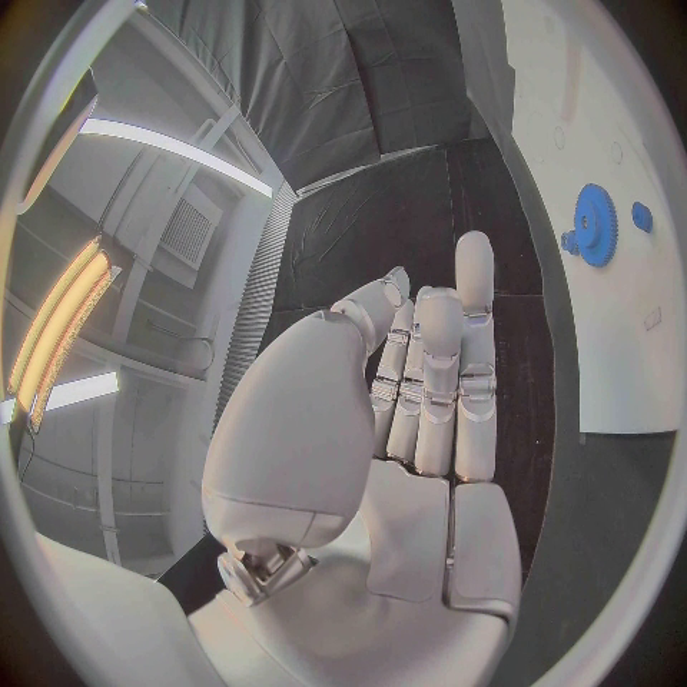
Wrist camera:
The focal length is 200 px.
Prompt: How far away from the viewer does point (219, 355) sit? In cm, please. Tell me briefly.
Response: Relative to the camera, point (219, 355) sits at a depth of 136.0 centimetres.

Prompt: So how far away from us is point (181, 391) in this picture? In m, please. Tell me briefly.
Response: From where the picture was taken, point (181, 391) is about 1.318 metres away.

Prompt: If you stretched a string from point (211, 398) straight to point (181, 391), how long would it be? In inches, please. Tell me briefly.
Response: Measured point to point, point (211, 398) and point (181, 391) are 14.8 inches apart.

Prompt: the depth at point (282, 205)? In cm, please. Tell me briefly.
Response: In this image, the depth of point (282, 205) is roughly 147.0 centimetres.

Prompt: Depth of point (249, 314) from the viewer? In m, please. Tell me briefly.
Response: The distance between the lens and point (249, 314) is 1.291 metres.

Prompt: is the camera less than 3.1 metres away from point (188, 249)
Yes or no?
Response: yes

